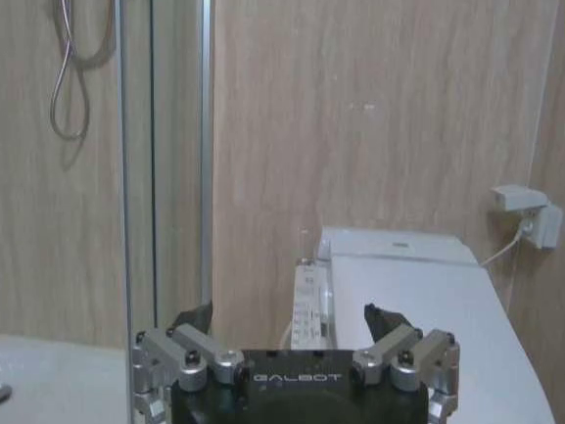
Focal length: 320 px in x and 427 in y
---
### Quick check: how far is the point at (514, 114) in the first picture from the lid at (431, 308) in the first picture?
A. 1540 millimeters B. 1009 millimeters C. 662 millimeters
C.

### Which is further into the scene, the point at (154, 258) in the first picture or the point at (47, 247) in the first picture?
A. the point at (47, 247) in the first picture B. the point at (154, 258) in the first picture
A.

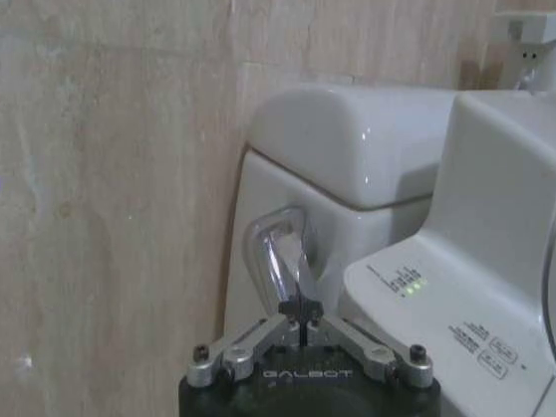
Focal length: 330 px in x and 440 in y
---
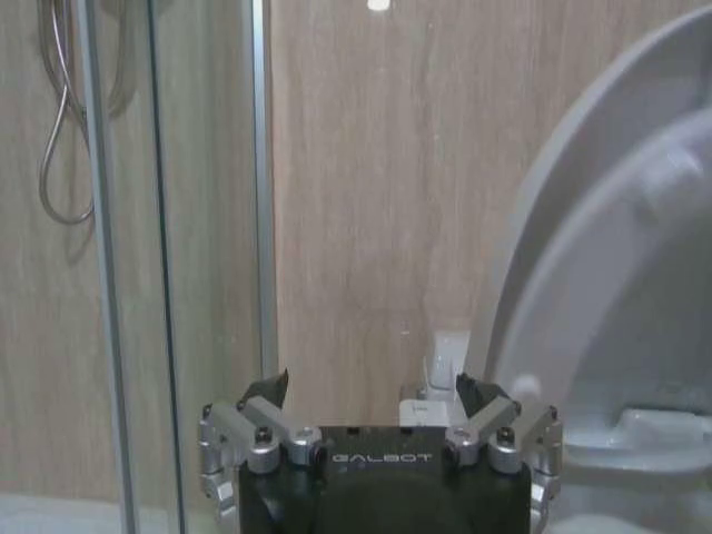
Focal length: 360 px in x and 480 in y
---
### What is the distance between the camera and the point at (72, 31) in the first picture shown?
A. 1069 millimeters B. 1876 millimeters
A.

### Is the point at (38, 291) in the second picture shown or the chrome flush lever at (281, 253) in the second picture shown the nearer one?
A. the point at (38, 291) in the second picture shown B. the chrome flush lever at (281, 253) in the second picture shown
B.

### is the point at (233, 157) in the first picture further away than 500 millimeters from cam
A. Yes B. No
A.

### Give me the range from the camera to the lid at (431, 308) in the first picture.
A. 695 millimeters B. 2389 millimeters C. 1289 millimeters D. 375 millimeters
A.

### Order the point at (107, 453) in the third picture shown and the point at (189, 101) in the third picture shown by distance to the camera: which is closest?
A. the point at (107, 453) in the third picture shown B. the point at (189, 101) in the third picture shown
B.

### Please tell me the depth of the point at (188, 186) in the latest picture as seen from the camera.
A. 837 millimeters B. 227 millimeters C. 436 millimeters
A.

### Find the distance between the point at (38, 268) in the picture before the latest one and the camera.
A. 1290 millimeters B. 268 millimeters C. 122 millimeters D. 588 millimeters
B.

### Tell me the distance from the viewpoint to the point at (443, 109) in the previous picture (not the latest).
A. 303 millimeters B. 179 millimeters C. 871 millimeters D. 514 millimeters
A.

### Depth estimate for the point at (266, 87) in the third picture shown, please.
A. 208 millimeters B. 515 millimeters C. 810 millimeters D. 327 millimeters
C.

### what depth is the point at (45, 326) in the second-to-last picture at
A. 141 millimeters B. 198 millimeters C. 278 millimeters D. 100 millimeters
C.

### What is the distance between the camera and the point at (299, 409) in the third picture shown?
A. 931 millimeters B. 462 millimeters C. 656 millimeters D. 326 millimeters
A.

